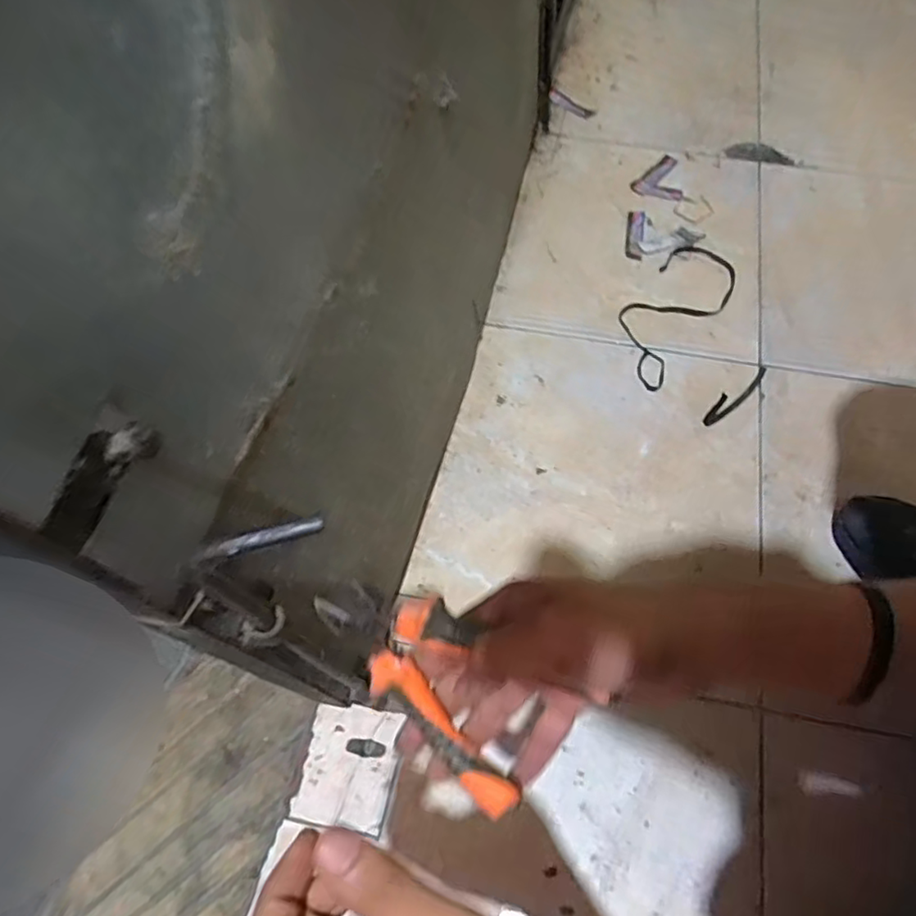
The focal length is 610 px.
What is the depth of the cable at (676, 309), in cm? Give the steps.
Edges: (730, 262), (637, 379)
Physical size ≈ 19.2 cm
Size in pixels = √((730 − 637)² + (379 − 262)²) = 149 px
Distance = focal length × physical size / size in pixels = 610 × 19.2 / 149 = 78.6 cm
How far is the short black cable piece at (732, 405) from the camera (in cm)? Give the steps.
Edges: (701, 419), (766, 371)
Physical size ≈ 9.4 cm
Size in pixels = √((766 − 701)² + (419 − 371)²) = 81 px
Distance = focal length × physical size / size in pixels = 610 × 9.4 / 81 = 70.8 cm
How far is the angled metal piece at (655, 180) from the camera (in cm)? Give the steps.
Edges: (631, 190), (681, 190)
Physical size ≈ 7.5 cm
Size in pixels = 681 − 631 = 50 px
Distance = focal length × physical size / size in pixels = 610 × 7.5 / 50 = 91.5 cm
